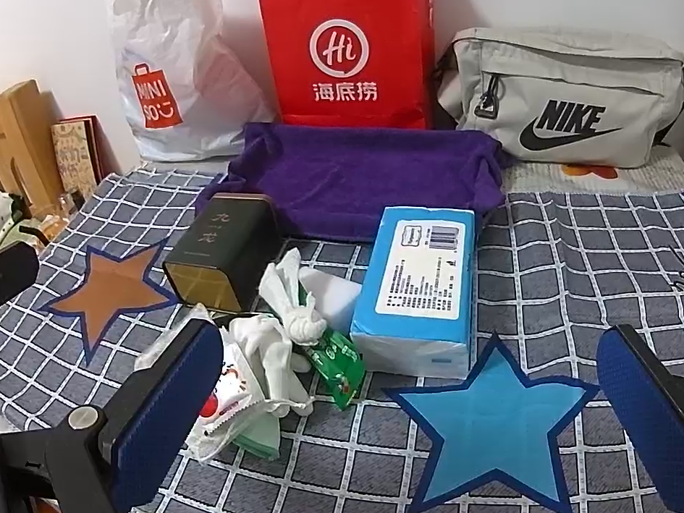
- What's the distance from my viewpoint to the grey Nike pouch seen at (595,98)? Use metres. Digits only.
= 0.555
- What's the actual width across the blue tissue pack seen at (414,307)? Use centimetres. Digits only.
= 9.0
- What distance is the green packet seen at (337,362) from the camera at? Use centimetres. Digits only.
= 33.1
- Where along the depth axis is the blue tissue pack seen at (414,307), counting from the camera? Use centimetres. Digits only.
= 33.8
